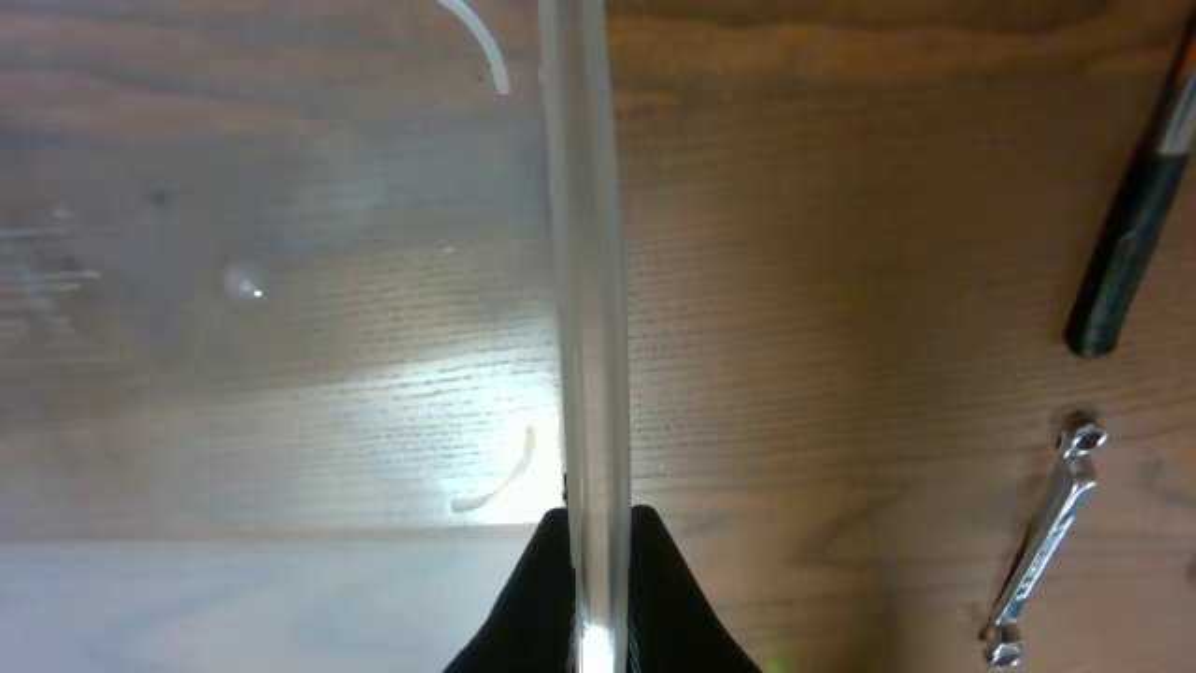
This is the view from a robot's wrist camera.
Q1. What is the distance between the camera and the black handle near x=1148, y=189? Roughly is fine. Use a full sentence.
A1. The black handle near x=1148, y=189 lies at roughly 0.21 meters from the camera.

